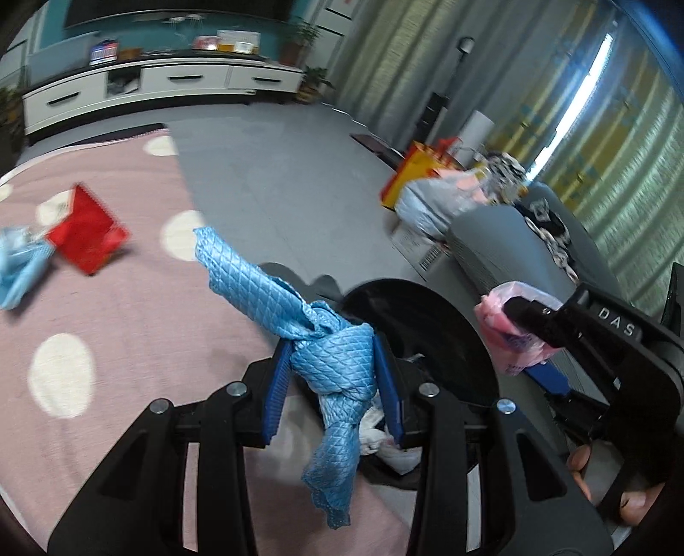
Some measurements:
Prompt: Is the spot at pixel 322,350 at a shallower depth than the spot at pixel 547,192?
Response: yes

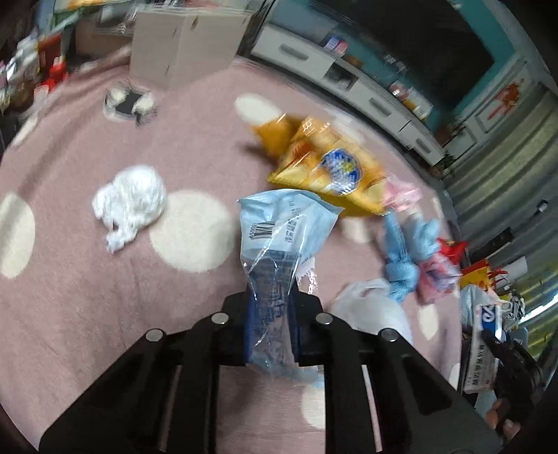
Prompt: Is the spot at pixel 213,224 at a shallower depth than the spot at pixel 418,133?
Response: yes

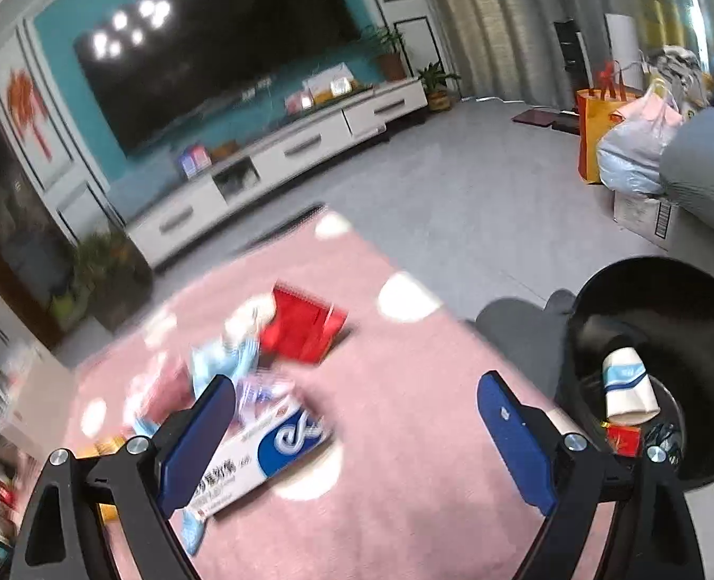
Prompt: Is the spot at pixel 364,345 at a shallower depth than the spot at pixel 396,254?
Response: yes

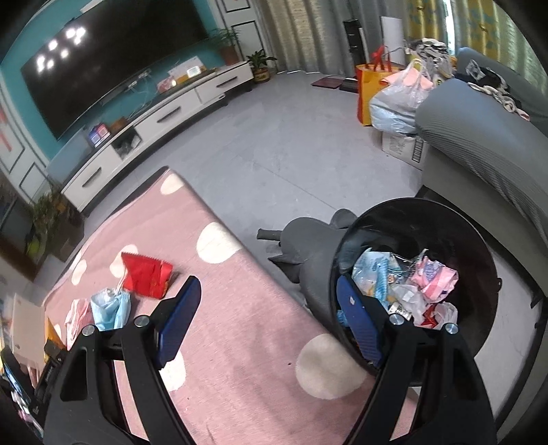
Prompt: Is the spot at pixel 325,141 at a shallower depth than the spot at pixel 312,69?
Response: yes

